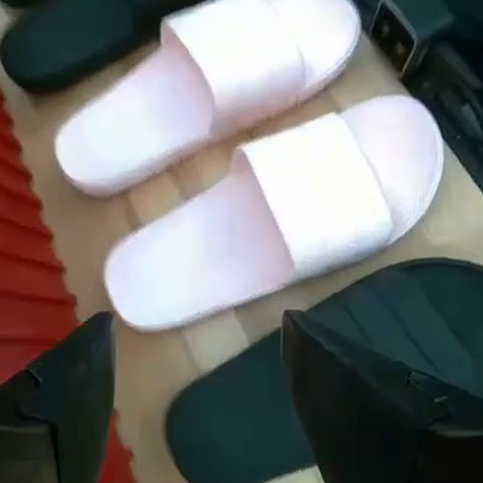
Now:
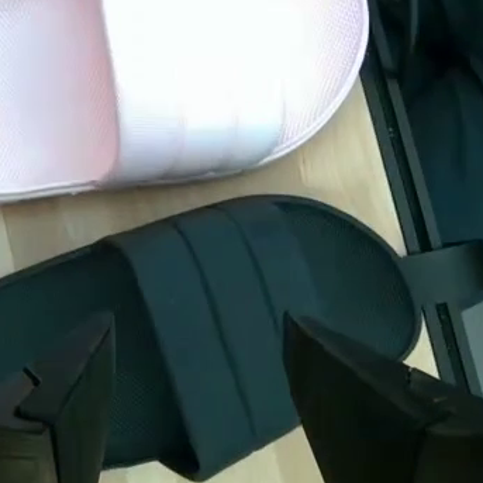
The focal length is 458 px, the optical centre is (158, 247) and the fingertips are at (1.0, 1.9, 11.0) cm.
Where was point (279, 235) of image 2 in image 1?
[409, 290]
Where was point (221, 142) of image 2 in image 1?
[352, 242]
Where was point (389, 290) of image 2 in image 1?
out of view
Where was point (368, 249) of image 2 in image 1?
out of view
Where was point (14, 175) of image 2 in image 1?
[237, 290]
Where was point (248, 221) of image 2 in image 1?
[384, 287]
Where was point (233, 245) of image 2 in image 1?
[376, 304]
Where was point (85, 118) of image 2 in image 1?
[269, 248]
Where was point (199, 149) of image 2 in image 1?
[340, 249]
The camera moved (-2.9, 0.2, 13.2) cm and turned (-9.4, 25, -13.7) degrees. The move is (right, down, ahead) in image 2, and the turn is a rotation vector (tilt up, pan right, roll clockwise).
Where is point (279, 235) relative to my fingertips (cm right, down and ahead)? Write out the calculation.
Match in image 1: (409, 290)
Lens distortion: small
With the camera's turn undone = (409, 290) rotated by (9.4, -25, 13.7) degrees = (182, 242)
Parallax in x = 182 − 279 = -97 px
Pixels from centre = 182 − 158 = 24 px
Depth = (focal length × move right − pixels from centre × move ahead) ÷ parallax = (458 × (-2.9) − 24 × 13.2) ÷ (-97) = (-1328.2 − 316.8) ÷ (-97) = -1645 ÷ (-97) = 17.0 cm
Right of the camera = (x − centre x) × depth ÷ focal length = (279 − 158) × 17.0 ÷ 458 = 4.5 cm
Down from the camera = (y − centre y) × depth ÷ focal length = (235 − 247) × 17.0 ÷ 458 = -0.4 cm
Offset = (right, down, depth) − fingertips = (4.5, -0.4, 17.0) − (1.0, 1.9, 11.0) = (3.5, -2.3, 6.0) cm
Between the fingers? no
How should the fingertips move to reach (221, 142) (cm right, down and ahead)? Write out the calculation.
Match in image 1: (352, 242)
Lens distortion: small
With the camera's turn undone = (352, 242) rotated by (9.4, -25, 13.7) degrees = (149, 189)
Parallax in x = 149 − 221 = -72 px
Pixels from centre = 149 − 158 = -9 px
Depth = (focal length × move right − pixels from centre × move ahead) ÷ parallax = (458 × (-2.9) − (-9) × 13.2) ÷ (-72) = (-1328.2 − (-118.8)) ÷ (-72) = -1209.4 ÷ (-72) = 16.8 cm
Right of the camera = (x − centre x) × depth ÷ focal length = (221 − 158) × 16.8 ÷ 458 = 2.3 cm
Down from the camera = (y − centre y) × depth ÷ focal length = (142 − 247) × 16.8 ÷ 458 = -3.9 cm
Offset = (right, down, depth) − fingertips = (2.3, -3.9, 16.8) − (1.0, 1.9, 11.0) = (1.3, -5.8, 5.8) cm
Between the fingers? no
